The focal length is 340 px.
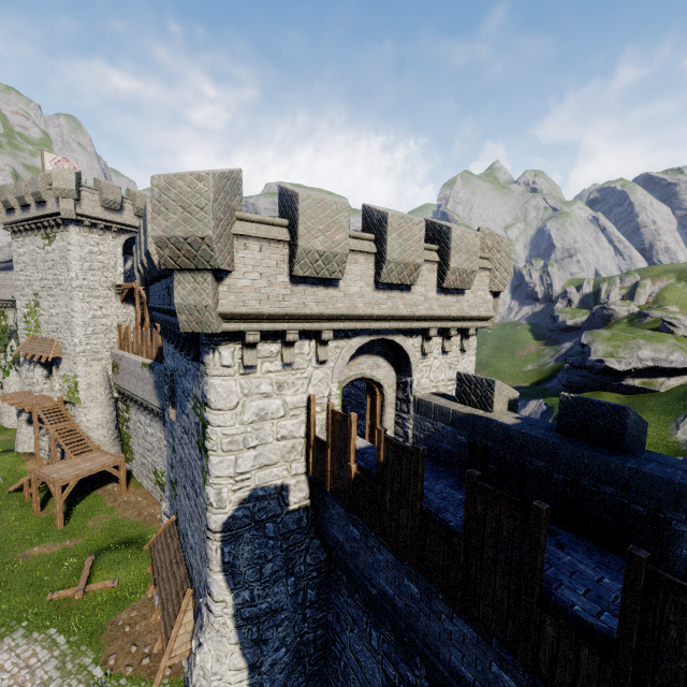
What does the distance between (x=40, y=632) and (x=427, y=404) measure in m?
19.7

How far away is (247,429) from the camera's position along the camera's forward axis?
27.9 feet

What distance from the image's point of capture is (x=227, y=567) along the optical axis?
28.1 feet

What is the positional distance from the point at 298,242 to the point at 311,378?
3627mm

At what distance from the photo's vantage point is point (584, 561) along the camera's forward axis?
636 centimetres

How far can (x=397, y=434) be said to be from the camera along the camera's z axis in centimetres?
1205

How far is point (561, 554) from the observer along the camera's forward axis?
504 cm

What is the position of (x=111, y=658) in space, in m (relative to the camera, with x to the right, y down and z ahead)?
(-9.46, 12.83, 13.98)

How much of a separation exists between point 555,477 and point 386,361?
5.69 metres

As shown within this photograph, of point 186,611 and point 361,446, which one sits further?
point 186,611

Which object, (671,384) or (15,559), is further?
(671,384)

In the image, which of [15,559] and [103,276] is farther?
[103,276]

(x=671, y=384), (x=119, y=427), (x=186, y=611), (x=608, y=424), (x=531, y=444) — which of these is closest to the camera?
(x=608, y=424)

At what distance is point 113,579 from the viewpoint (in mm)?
17828

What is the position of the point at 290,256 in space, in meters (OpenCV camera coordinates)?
(-1.24, -2.04, 8.02)

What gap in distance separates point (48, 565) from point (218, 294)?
71.2 ft

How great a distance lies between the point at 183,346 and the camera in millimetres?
10180

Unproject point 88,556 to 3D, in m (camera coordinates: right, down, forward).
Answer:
(-14.04, 11.74, 18.92)

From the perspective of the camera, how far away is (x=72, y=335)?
26328 mm

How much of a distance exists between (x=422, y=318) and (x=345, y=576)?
770 cm

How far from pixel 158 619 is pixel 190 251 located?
1797 centimetres

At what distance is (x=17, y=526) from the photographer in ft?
71.4

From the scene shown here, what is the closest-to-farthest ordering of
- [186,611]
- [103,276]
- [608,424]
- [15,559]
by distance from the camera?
1. [608,424]
2. [186,611]
3. [15,559]
4. [103,276]
